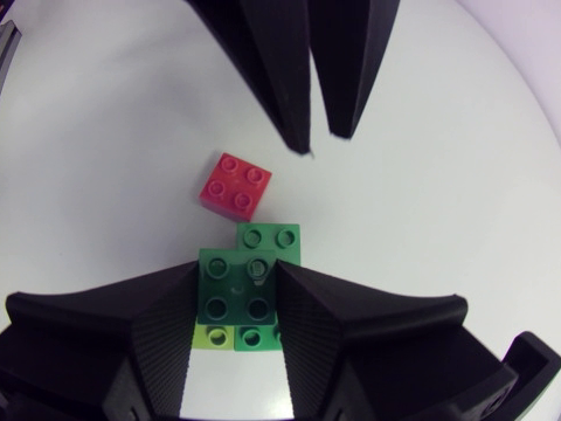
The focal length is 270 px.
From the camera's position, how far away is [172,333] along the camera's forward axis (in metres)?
0.06

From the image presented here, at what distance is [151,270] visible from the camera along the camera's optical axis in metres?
0.14

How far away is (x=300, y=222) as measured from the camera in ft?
0.54

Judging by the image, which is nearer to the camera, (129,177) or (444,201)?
(129,177)

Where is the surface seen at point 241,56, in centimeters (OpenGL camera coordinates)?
(-0.9, 4.0, -6.0)

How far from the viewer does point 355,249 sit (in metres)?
0.17

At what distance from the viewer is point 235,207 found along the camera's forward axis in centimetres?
14.6

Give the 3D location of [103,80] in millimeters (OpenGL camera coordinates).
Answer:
(-151, 114, -173)

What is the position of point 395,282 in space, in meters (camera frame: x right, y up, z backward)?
(0.079, -0.049, -0.165)

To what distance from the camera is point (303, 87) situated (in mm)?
69

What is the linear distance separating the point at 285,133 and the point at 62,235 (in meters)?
0.17

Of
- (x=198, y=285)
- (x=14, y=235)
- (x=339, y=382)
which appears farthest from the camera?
(x=14, y=235)

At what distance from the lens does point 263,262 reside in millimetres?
108

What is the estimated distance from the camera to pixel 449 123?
0.711ft

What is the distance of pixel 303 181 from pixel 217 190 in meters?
0.06

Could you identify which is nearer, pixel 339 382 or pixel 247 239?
pixel 339 382

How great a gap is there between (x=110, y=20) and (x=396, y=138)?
322 mm

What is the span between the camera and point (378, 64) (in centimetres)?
7.8

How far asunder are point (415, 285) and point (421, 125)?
0.14 meters

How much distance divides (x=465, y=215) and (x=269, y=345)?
0.622 ft

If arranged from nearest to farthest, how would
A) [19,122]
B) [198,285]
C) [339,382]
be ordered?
[339,382] < [198,285] < [19,122]

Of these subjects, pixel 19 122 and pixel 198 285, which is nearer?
pixel 198 285

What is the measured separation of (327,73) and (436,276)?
0.534 feet
